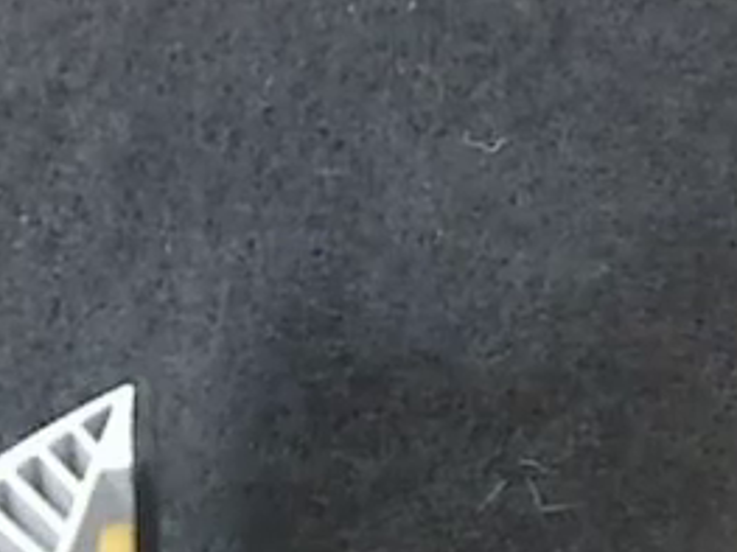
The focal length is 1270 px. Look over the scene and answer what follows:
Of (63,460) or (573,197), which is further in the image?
(573,197)

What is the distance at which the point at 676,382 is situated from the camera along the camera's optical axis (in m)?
0.143

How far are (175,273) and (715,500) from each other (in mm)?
63

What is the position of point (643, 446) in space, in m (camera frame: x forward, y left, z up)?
(0.143, -0.029, -0.018)

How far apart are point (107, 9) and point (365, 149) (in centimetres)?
3.4

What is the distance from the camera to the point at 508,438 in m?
0.143

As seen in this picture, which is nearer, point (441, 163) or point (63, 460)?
point (63, 460)

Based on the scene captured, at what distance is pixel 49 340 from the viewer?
0.142m

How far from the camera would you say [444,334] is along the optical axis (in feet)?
0.470

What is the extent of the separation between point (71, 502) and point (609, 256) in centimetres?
6.5

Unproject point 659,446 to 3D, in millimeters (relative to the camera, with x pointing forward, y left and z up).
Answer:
(143, -31, -18)

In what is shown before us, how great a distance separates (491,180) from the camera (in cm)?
14.4

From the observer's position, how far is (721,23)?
145mm

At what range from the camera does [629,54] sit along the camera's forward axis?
5.69 inches

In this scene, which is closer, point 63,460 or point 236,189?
point 63,460

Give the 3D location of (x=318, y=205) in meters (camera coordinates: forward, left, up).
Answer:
(0.144, 0.006, 0.008)

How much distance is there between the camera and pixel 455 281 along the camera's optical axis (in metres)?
0.144

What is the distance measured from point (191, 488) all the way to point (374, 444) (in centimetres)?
2.1

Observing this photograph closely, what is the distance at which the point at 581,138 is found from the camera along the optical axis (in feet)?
0.473
